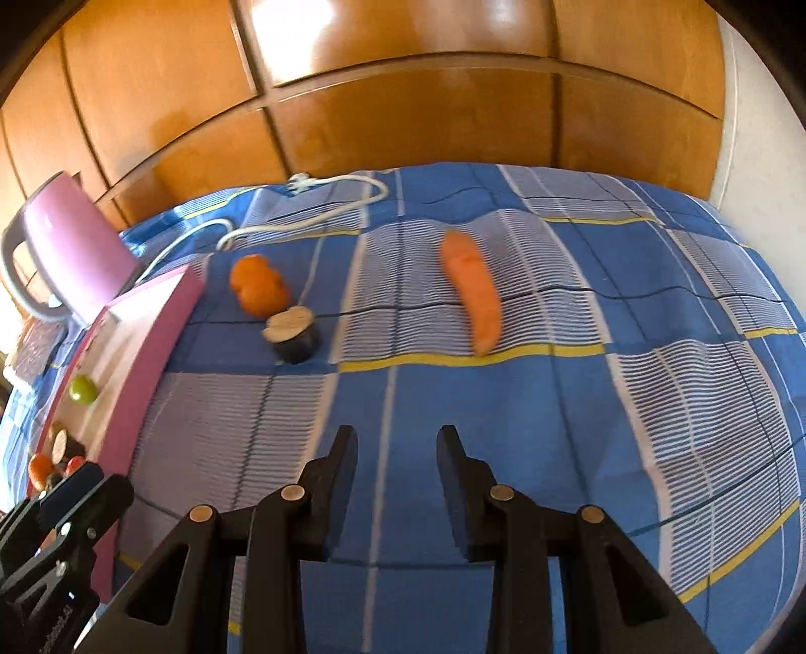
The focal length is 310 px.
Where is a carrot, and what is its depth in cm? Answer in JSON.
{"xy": [463, 264], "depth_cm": 19.5}
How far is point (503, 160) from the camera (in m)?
0.359
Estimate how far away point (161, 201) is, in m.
0.386
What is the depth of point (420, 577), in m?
0.102
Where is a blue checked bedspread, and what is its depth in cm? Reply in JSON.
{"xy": [642, 385], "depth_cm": 13.6}
